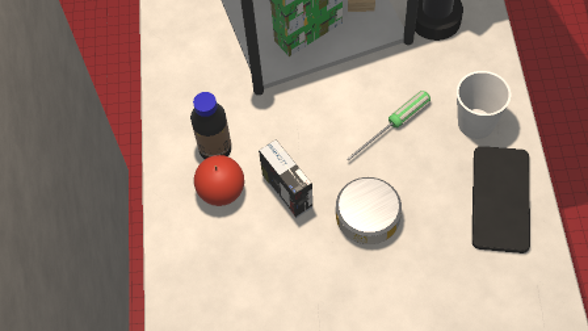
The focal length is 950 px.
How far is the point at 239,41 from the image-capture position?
1.398 metres

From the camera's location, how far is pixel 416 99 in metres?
1.328

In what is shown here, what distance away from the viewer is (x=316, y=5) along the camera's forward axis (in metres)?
1.325

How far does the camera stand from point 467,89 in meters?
1.296

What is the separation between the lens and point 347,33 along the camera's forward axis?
139.7cm

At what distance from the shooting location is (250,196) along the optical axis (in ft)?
4.234

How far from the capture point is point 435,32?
4.512 feet

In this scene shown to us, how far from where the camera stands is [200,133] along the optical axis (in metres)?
1.250

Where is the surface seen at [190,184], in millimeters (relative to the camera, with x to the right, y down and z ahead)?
(-142, 26, 1302)

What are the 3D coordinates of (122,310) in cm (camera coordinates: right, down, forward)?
(-36.0, 30.5, 198.1)

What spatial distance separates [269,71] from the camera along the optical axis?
53.98 inches
